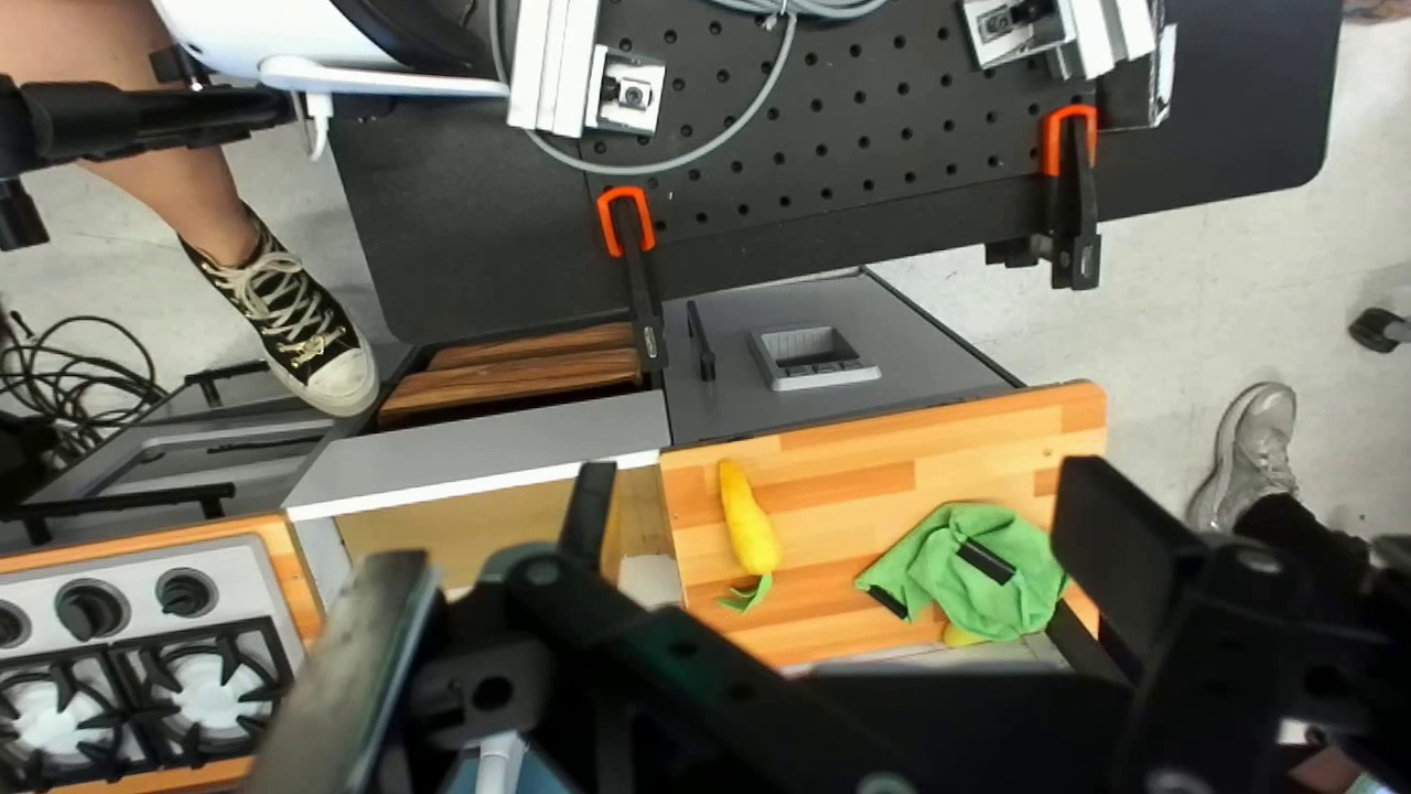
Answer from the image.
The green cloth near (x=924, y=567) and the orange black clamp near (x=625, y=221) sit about forty centimetres from each other.
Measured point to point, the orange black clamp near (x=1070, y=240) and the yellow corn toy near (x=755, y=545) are thirty-four centimetres apart.
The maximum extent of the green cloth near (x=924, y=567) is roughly fifteen centimetres.
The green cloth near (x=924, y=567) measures ten centimetres across.
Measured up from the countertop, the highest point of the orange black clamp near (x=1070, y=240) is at five centimetres.
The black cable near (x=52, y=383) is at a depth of one hundred twenty centimetres.
